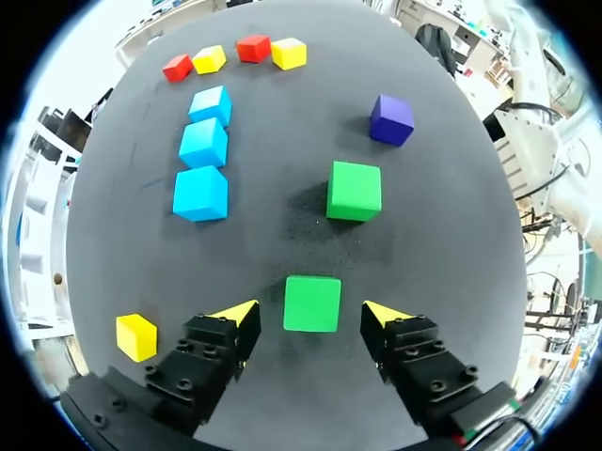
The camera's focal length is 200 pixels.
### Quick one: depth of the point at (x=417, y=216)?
It's 143 mm away.

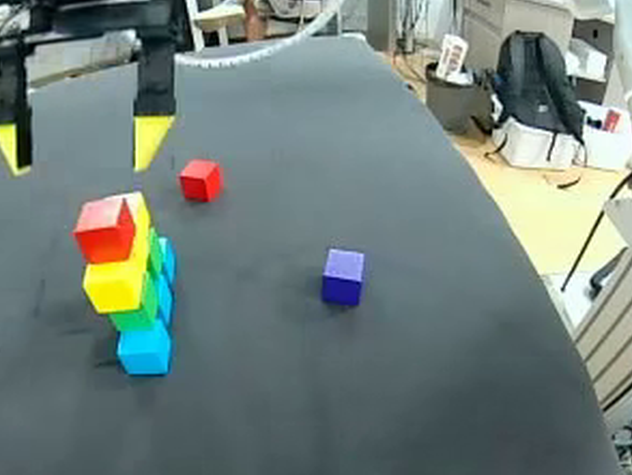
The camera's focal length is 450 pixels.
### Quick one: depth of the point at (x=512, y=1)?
It's 1616 mm away.

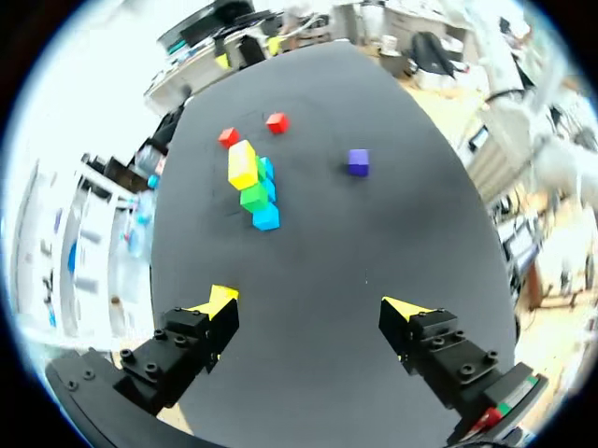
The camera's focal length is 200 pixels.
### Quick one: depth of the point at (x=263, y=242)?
It's 299 mm away.

